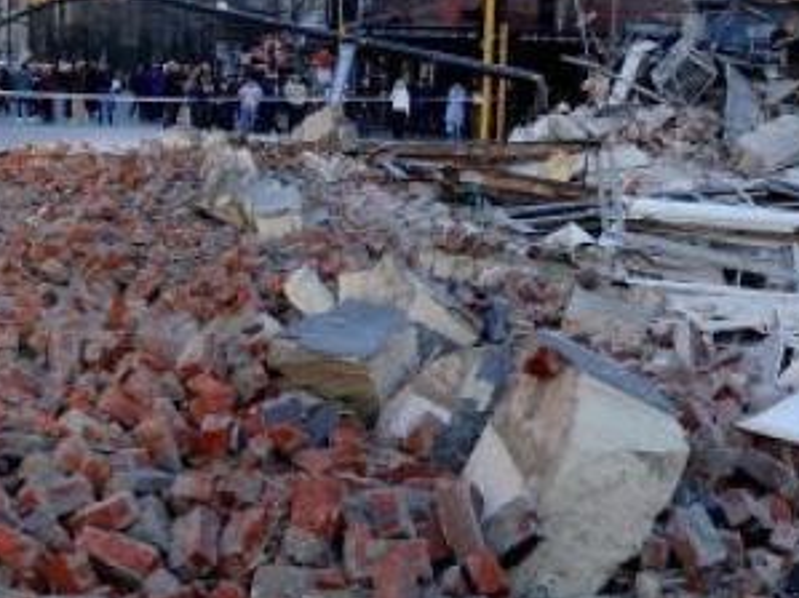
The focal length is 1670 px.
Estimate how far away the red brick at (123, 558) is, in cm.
494.5
